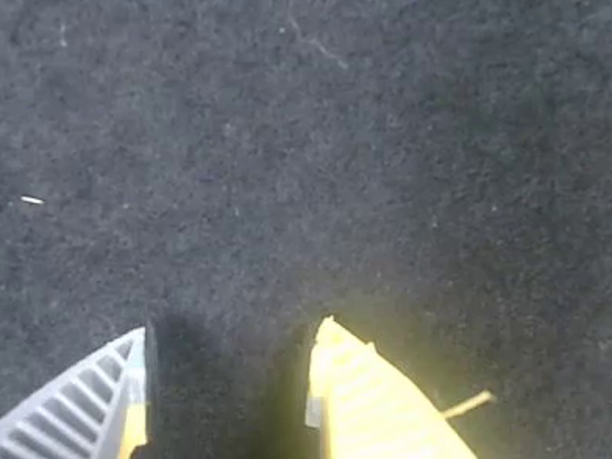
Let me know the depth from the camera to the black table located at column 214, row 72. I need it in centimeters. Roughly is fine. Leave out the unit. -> 11
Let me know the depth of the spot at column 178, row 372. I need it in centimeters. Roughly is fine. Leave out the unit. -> 12
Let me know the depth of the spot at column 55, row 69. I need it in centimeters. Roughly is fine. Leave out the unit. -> 11
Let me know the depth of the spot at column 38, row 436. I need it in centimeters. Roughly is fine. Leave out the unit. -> 9
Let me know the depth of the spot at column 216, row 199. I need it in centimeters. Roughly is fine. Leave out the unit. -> 12
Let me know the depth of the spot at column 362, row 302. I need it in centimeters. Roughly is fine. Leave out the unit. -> 13
